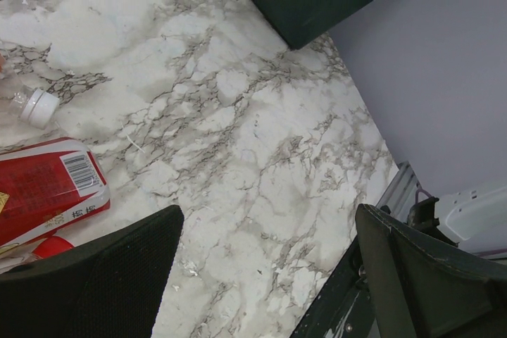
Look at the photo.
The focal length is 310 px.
**What advance is still needed to bring the fingertips level with the red cap near (51, 246)? Tell me briefly.**
Approx. 0.019m.

**Determine the axial distance between the fingertips and the plastic bottle near (17, 98). Tell me briefly.**
Approx. 0.115m.

**How much lateral travel brings the tool tip in line with the red cap near (51, 246)? Tell me briefly.**
0.160m to the left, approximately.

**left or right of the jaws: the plastic bottle near (17, 98)
Answer in a sentence.**
That's left.

